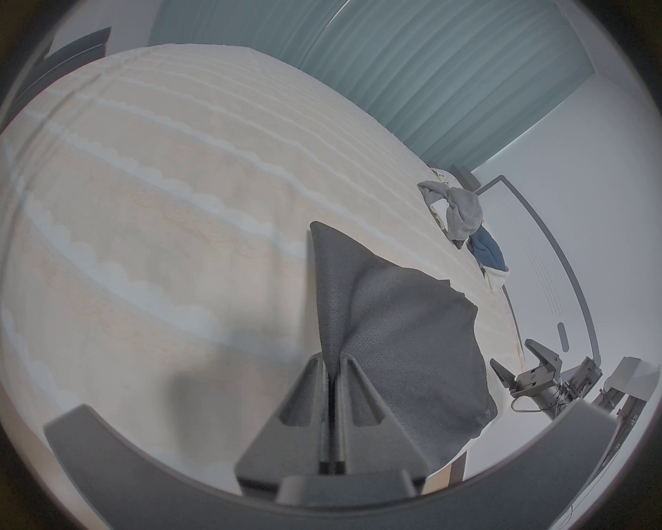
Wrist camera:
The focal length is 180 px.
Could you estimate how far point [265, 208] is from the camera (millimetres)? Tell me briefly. 140 mm or so.
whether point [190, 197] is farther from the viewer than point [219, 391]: Yes
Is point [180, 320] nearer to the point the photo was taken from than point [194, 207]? Yes
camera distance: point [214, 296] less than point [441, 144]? Yes
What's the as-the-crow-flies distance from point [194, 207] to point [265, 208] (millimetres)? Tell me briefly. Around 55 mm, point to point.
